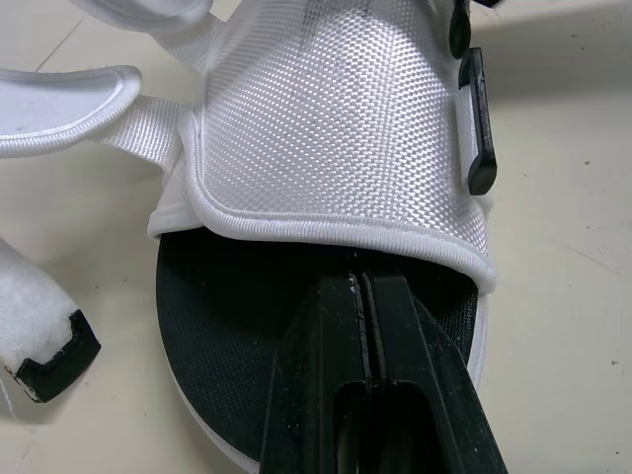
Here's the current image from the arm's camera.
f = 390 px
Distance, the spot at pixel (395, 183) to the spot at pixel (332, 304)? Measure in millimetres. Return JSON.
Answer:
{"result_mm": 31}
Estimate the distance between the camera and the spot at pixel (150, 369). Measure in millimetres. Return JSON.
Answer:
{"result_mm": 113}
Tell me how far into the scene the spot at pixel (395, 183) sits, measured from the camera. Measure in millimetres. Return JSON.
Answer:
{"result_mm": 84}
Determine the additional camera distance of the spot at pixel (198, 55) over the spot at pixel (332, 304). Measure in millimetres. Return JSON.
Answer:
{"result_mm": 52}
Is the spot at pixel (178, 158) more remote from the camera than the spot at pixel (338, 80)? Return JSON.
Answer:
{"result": true}
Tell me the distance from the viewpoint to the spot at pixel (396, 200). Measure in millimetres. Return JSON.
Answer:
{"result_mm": 82}
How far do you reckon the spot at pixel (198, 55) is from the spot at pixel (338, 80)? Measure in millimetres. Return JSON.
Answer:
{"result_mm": 56}
